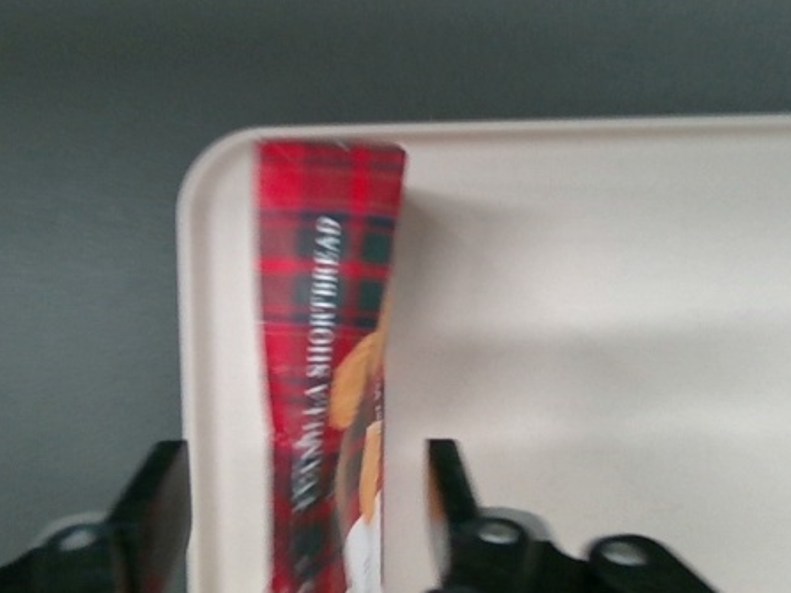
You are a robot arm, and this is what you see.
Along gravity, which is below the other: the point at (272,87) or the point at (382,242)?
point at (272,87)
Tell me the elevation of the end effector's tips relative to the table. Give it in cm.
11.6
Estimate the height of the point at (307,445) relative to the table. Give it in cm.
13.3
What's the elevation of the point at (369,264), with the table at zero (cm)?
13.0
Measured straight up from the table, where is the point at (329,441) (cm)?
13.2
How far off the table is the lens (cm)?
28.2
